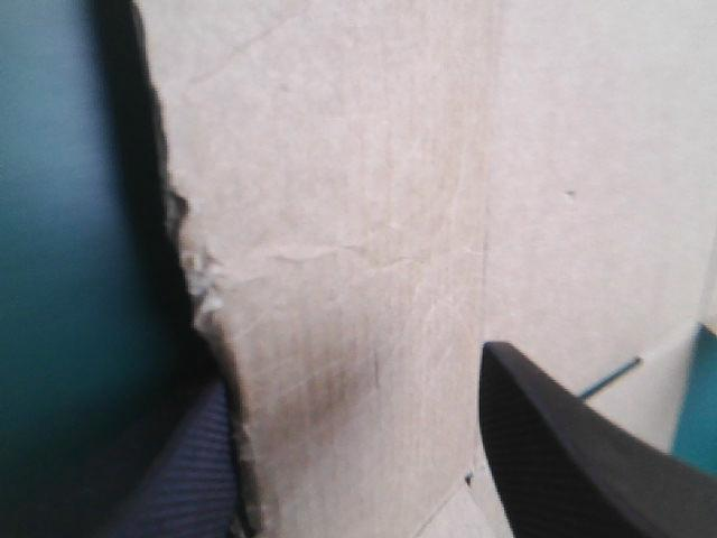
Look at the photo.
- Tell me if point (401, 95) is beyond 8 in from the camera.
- No
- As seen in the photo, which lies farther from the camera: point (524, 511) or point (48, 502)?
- Point (524, 511)
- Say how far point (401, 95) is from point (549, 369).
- 4.9 in
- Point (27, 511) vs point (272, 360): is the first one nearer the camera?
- Yes
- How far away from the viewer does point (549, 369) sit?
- 7.7 in
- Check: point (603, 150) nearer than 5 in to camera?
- No
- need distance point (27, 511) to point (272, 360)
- 2.0 in
